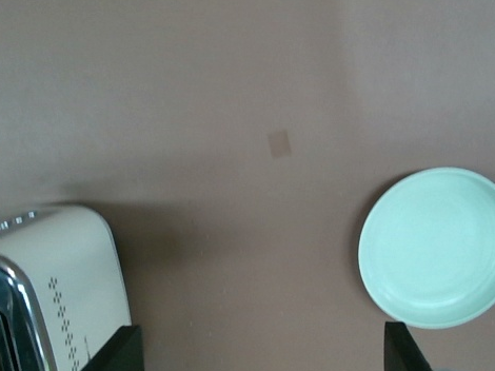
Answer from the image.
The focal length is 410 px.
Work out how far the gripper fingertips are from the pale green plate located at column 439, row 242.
39.0 cm
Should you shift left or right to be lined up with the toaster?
left
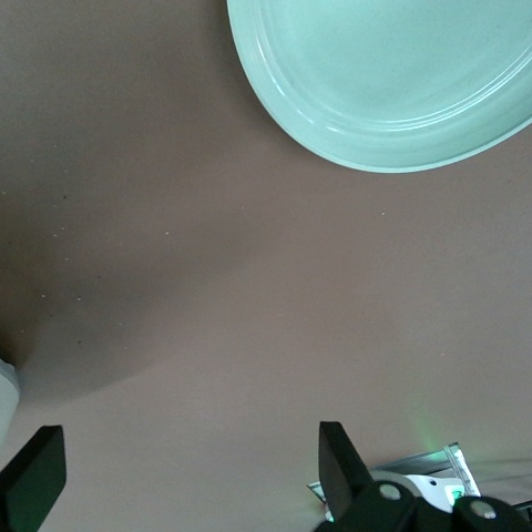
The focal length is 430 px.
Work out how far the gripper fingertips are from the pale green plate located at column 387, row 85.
20.6 cm
